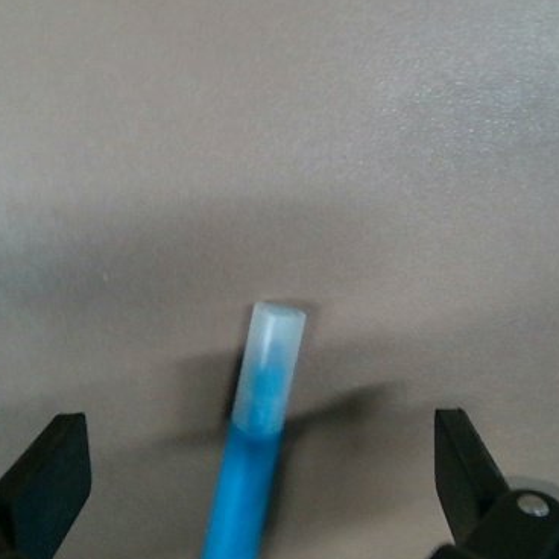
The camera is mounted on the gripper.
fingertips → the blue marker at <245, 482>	2.2 cm
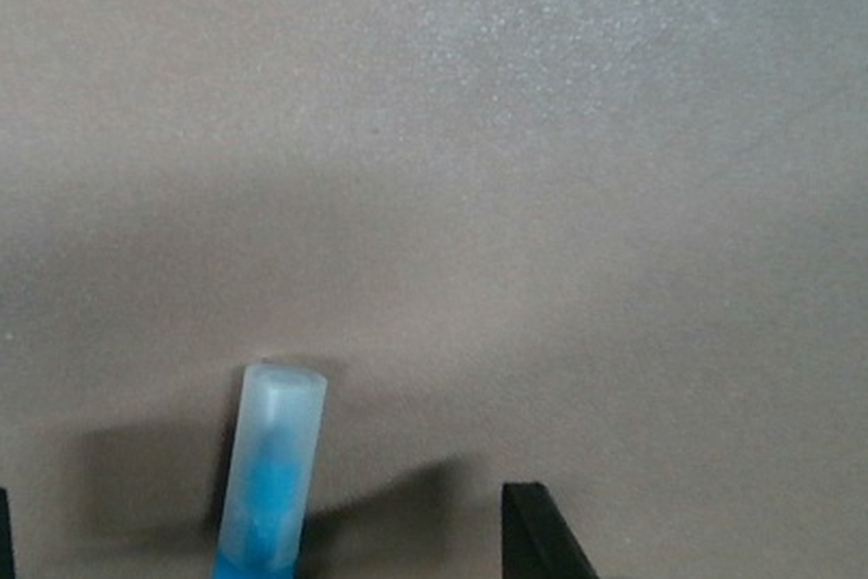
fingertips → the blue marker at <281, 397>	2.3 cm
